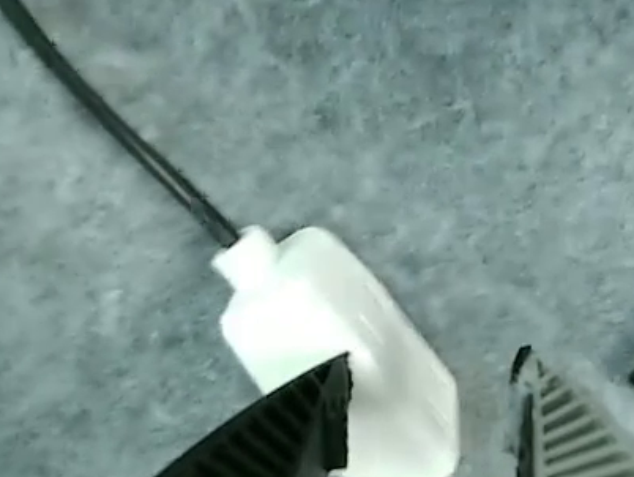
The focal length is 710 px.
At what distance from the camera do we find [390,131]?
0.121 meters

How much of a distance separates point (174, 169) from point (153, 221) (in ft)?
0.036

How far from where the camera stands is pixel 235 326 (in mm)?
127

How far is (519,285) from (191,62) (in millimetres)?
71

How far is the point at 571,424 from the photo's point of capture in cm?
10.1

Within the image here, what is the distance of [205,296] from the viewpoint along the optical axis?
0.138 metres

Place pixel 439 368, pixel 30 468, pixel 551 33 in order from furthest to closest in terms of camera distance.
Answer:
pixel 30 468 > pixel 439 368 > pixel 551 33

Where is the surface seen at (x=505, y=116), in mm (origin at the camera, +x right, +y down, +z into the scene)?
(31, -20, 118)

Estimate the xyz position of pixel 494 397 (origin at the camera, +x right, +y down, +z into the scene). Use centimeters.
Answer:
(3.7, 3.3, 14.5)

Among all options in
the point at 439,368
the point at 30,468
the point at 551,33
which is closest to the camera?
the point at 551,33

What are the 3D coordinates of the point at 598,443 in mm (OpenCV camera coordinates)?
(40, 29, 97)

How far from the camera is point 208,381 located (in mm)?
147

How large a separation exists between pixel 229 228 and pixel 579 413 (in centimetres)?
6.7

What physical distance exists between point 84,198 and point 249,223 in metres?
0.029

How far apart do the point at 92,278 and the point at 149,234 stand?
0.015m

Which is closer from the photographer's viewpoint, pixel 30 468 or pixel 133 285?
pixel 133 285

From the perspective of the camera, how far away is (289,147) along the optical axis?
123 mm

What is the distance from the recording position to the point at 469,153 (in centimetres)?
12.1

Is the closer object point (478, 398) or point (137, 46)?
point (137, 46)

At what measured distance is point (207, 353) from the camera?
0.144 meters

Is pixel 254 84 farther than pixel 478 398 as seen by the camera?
No

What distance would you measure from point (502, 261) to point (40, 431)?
0.103 m

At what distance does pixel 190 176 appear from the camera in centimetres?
12.7
